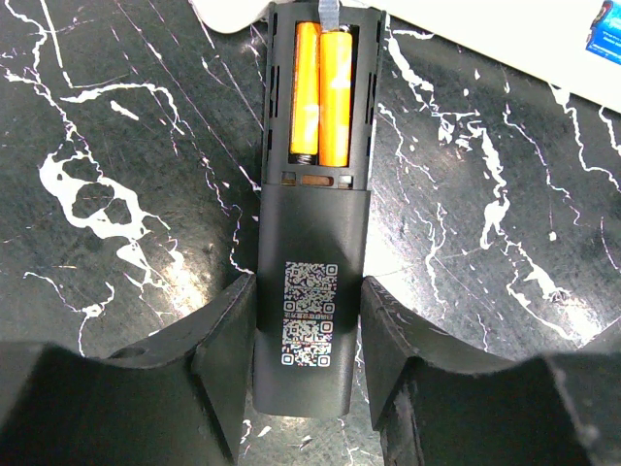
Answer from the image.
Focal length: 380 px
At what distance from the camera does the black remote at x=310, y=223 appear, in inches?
5.3 in
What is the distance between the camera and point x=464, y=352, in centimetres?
7.6 cm
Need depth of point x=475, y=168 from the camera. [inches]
6.2 in
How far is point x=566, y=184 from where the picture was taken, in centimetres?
16.3 cm
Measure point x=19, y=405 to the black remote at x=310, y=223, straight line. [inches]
4.2 in
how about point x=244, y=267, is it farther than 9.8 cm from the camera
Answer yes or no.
Yes
